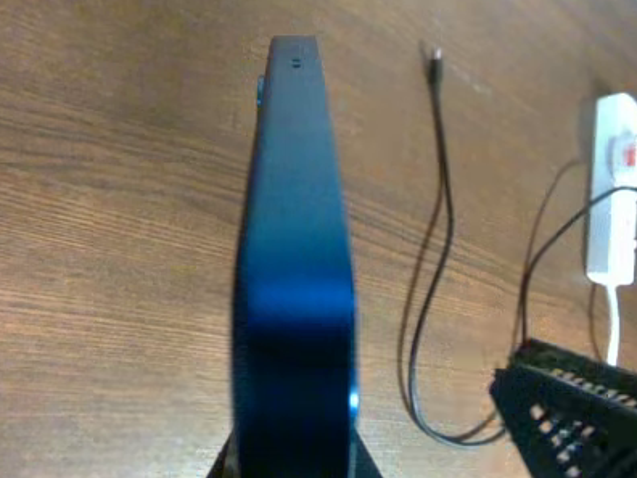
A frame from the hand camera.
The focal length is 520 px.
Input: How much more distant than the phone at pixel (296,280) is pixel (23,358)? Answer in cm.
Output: by 17.5 cm
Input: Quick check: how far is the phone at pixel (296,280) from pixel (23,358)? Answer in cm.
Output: About 22.5 cm.
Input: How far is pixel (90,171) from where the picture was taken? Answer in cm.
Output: Close to 25.5 cm.
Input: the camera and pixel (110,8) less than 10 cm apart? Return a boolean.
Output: false
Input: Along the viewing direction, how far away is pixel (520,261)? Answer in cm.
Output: 48.4 cm.
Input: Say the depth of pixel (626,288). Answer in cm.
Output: It's roughly 61.8 cm from the lens.
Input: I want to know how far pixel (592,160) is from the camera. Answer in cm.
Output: The camera is 57.9 cm from pixel (592,160).
